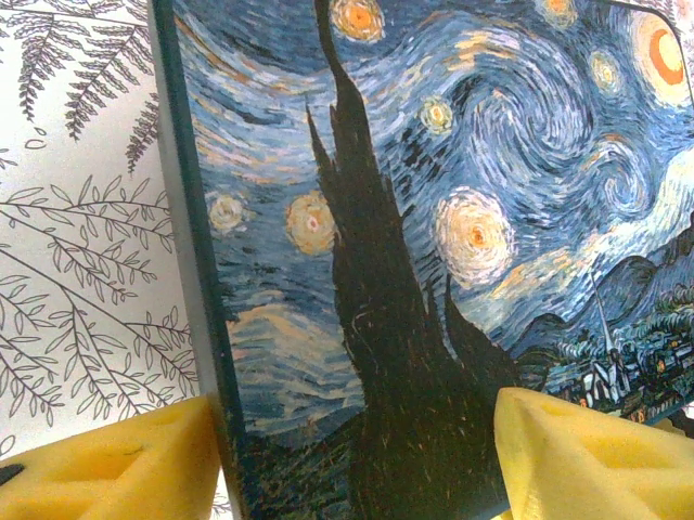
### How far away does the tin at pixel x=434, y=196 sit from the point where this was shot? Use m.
0.093m

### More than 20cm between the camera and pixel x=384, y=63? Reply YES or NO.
NO

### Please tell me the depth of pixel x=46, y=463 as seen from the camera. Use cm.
6.6cm

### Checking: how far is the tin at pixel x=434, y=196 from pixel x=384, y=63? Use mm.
30mm

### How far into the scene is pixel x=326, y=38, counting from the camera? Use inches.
3.3in

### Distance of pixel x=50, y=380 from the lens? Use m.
0.120m

